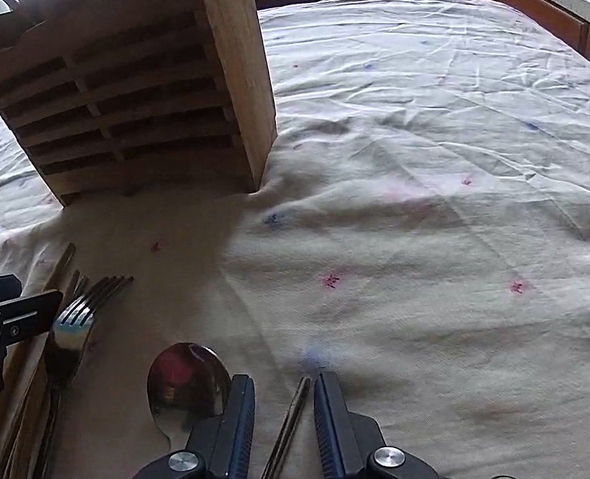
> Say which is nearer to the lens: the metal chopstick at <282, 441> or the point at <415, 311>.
The metal chopstick at <282, 441>, I think.
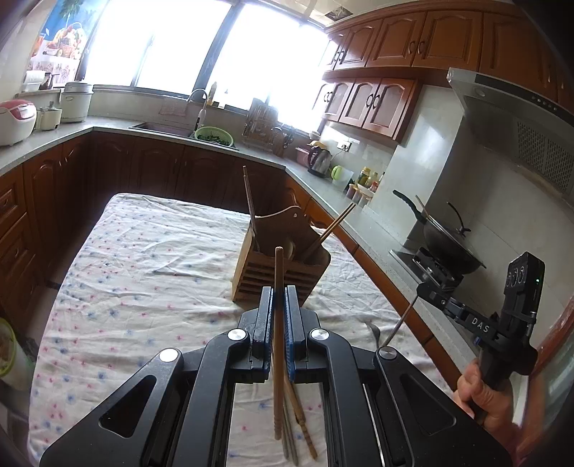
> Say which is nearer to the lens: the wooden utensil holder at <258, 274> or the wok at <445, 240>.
The wooden utensil holder, I think.
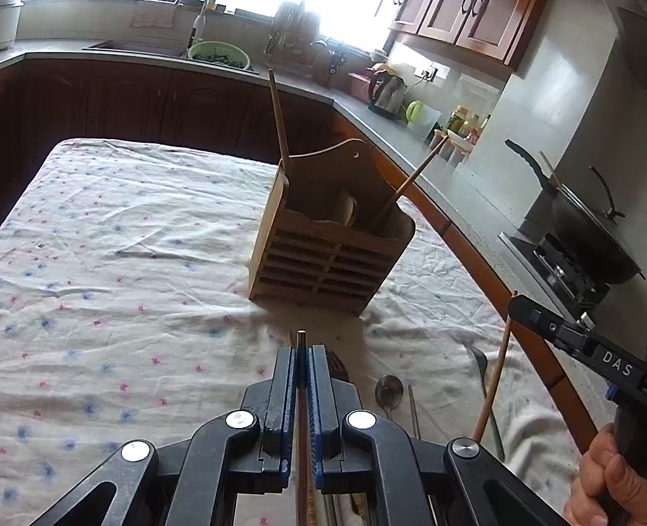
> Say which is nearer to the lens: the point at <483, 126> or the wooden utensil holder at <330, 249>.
The wooden utensil holder at <330, 249>, I think.
